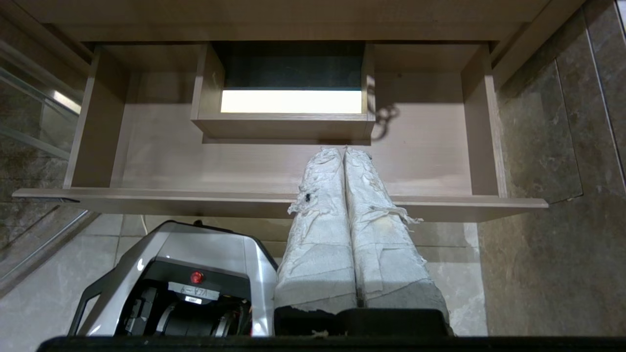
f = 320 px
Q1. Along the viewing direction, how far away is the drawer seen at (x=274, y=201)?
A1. 0.583 m, roughly.

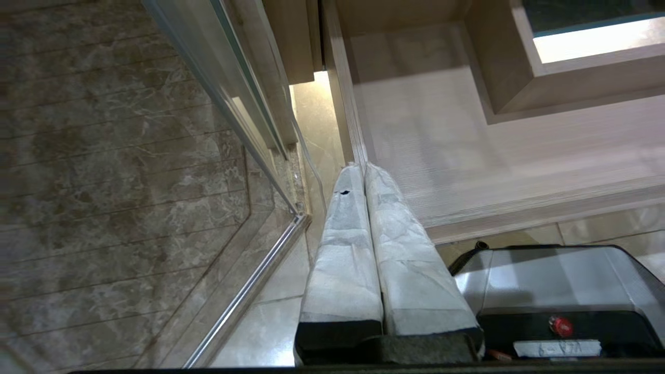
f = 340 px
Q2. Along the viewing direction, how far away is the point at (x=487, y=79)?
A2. 0.580 m, roughly.

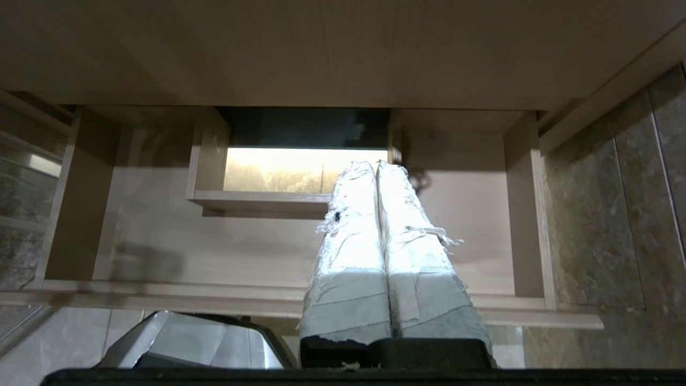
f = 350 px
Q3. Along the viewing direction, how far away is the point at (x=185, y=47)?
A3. 0.477 m, roughly.

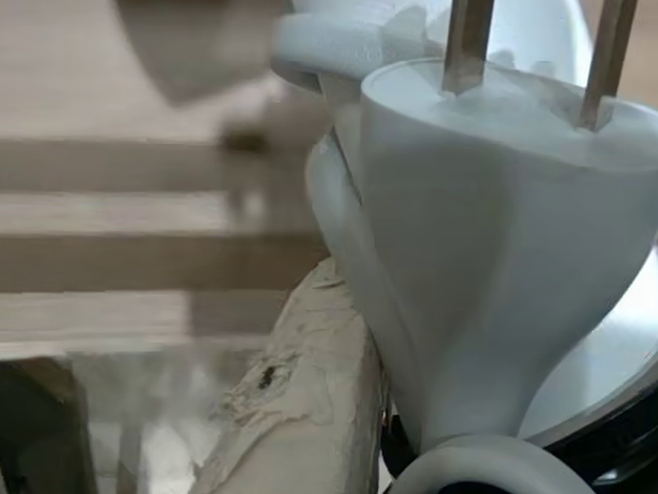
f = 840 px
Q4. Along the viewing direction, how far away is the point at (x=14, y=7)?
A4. 0.468 m, roughly.

